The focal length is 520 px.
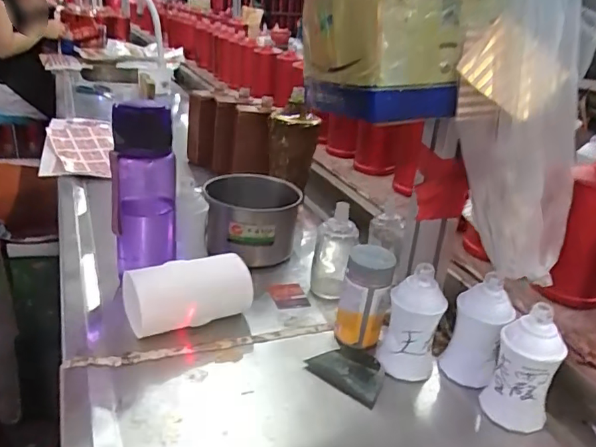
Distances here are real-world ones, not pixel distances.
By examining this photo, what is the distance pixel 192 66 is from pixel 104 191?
1.228 metres

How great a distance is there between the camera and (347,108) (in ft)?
1.417

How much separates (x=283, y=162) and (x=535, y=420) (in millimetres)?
566

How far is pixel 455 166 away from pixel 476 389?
0.231m

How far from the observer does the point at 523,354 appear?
461 millimetres

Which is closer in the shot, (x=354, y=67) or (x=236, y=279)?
(x=354, y=67)

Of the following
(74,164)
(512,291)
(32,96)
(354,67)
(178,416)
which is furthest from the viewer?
(32,96)

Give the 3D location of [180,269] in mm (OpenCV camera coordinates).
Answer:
(-132, 52, 578)

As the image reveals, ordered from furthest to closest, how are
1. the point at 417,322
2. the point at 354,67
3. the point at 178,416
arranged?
the point at 417,322 > the point at 178,416 > the point at 354,67

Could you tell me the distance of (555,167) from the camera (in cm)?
42.0

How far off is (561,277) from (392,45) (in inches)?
14.31

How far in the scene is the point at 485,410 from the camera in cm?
50.6

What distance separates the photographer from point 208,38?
2.131 meters

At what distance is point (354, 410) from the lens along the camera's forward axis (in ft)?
1.638

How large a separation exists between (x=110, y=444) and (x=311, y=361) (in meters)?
0.209

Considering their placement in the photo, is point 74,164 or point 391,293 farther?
point 74,164

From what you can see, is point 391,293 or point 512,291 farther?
point 512,291

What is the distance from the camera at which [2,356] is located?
1.343 meters

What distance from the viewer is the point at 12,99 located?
7.351 ft

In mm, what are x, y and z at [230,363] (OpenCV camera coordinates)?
(-70, 146, 538)

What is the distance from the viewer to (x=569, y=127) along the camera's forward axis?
1.364 ft

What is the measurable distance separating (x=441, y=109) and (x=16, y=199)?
134.4cm

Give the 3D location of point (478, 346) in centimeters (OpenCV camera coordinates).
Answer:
(18.1, 12.4, 52.0)
